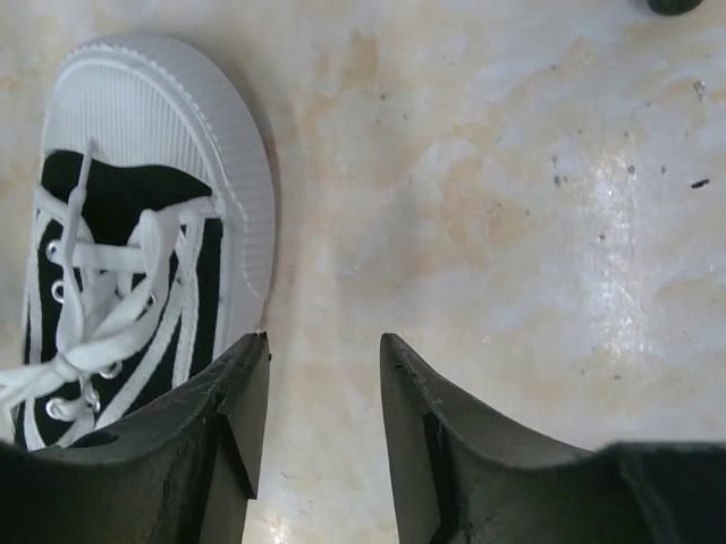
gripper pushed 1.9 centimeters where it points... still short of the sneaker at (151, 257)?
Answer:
Yes.
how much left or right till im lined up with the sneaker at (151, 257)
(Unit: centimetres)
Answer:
6.3 to the left
